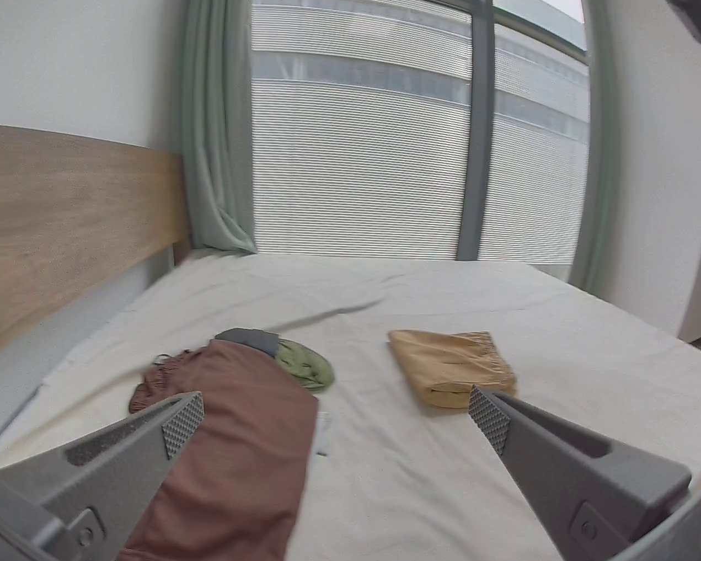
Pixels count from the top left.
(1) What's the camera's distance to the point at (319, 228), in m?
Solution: About 1.501m.
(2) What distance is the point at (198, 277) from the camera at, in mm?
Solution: About 976mm.
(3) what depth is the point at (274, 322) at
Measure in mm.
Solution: About 745mm.
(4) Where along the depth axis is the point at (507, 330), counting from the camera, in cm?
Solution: About 82.2cm.
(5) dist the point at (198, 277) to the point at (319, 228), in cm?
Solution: About 71.3cm.
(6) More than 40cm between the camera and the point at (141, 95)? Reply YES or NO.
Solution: YES.
